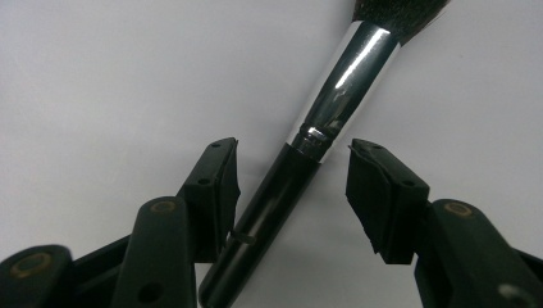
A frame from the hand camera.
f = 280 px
Q1. From where this photo was taken, how far away is the makeup brush located at (301, 159)?
(1) 4.1 inches (2) 0.9 inches (3) 8.7 inches (4) 1.9 inches
A1. 1

Q2. Say which is more distant from the camera: pixel (423, 121) or pixel (389, 164).
(1) pixel (389, 164) (2) pixel (423, 121)
A2. 2

Q3. Depth reading at pixel (469, 105)?
(1) 7.3 inches (2) 4.5 inches
A3. 2

Q4. From where this photo was taken, how far away is pixel (301, 60)?
(1) 4.6 inches (2) 9.8 inches
A4. 1

Q5. Can you estimate how far pixel (331, 130) is from the makeup brush located at (301, 159)? [inches]
A5. 0.6 inches

